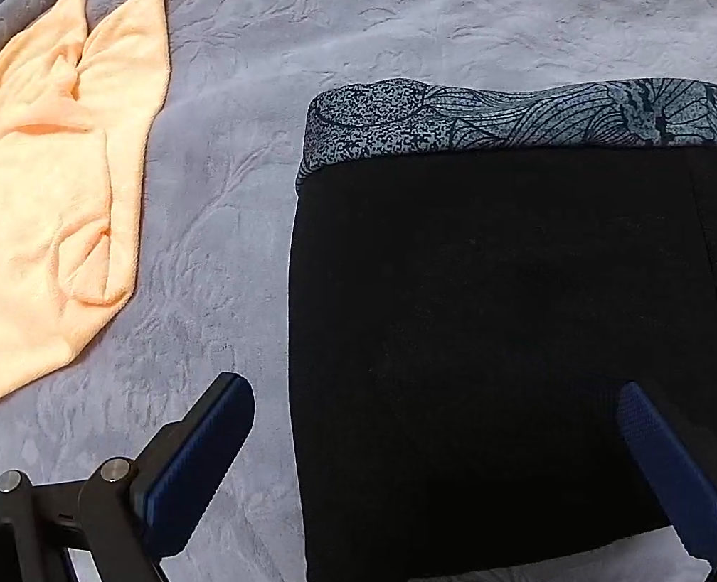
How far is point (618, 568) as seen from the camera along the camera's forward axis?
16.4 centimetres

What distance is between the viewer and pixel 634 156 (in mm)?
146

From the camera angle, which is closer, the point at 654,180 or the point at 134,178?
the point at 654,180

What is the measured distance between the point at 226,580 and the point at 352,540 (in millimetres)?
121

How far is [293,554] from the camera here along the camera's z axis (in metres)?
0.202

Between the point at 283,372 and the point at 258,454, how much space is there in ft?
0.153

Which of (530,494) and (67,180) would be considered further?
(67,180)

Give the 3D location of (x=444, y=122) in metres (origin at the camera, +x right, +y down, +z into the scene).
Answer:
(0.033, -0.066, 0.160)

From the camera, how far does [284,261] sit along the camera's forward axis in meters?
0.225

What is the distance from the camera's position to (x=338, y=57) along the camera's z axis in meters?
0.243

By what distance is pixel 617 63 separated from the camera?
8.23 inches

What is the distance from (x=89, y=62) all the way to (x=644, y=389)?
410mm

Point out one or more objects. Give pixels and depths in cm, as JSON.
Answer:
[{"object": "black pants", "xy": [572, 305], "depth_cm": 14.7}]

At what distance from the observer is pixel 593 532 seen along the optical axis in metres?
0.132

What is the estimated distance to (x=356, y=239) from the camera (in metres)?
0.164

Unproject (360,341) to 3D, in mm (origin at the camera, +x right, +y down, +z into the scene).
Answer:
(1, 18, 159)
